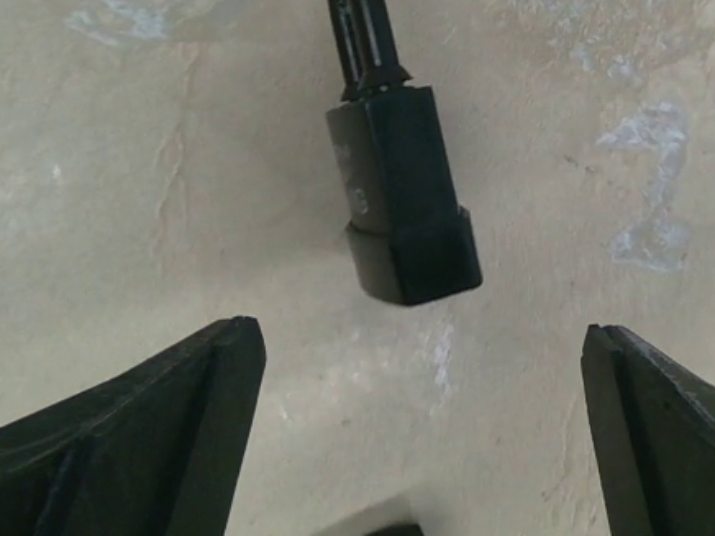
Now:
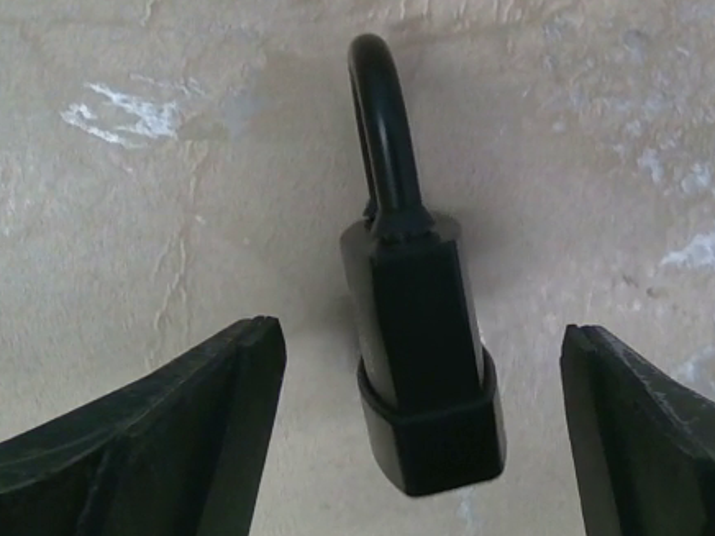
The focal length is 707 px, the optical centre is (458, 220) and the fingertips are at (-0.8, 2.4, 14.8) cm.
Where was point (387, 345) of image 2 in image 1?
[381, 172]
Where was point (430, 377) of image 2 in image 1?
[419, 200]
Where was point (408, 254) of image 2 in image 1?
[392, 98]
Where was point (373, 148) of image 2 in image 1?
[355, 16]
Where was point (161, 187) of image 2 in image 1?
[158, 86]
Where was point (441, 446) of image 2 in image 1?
[429, 254]
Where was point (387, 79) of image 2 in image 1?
out of view
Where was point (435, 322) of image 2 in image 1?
[418, 152]
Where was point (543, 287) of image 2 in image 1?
[498, 167]
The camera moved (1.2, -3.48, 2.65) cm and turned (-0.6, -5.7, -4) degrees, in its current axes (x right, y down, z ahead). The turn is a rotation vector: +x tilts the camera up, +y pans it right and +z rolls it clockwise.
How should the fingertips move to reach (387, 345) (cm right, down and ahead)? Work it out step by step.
Same point in image 1: (381, 172)
Lens distortion: small
Without the rotation = (381, 172) rotated by (0.6, 5.7, 4) degrees = (455, 162)
Parallax in y = 162 - 345 = -183 px
Pixels from centre = 162 - 220 = -58 px
Depth = (focal length * move down - pixels from centre * move ahead) / parallax = (707 * (-3.48) - (-58) * 2.65) / (-183) = (-2460.36 - (-153.7)) / (-183) = -2306.66 / (-183) = 12.6 cm
Right of the camera = (x - centre x) * depth / focal length = (387 - 458) * 12.6 / 707 = -1.3 cm
Down from the camera = (y - centre y) * depth / focal length = (345 - 220) * 12.6 / 707 = 2.2 cm
Offset = (right, down, depth) - fingertips = (-1.3, 2.2, 12.6) - (-0.8, 2.4, 14.8) = (-0.5, -0.2, -2.2) cm
Is that point where the fingertips would close? maybe
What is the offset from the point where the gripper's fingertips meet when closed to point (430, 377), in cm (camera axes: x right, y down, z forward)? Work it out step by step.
Same point in image 1: (419, 200)
Lens distortion: small
Without the rotation = (419, 200) rotated by (0.6, 5.7, 4) degrees = (491, 192)
Parallax in y = 192 - 377 = -185 px
Pixels from centre = 192 - 220 = -28 px
Depth = (focal length * move down - pixels from centre * move ahead) / parallax = (707 * (-3.48) - (-28) * 2.65) / (-185) = (-2460.36 - (-74.2)) / (-185) = -2386.16 / (-185) = 12.9 cm
Right of the camera = (x - centre x) * depth / focal length = (430 - 458) * 12.9 / 707 = -0.5 cm
Down from the camera = (y - centre y) * depth / focal length = (377 - 220) * 12.9 / 707 = 2.9 cm
Offset = (right, down, depth) - fingertips = (-0.5, 2.9, 12.9) - (-0.8, 2.4, 14.8) = (0.3, 0.5, -1.9) cm
Is that point where the fingertips would close? maybe
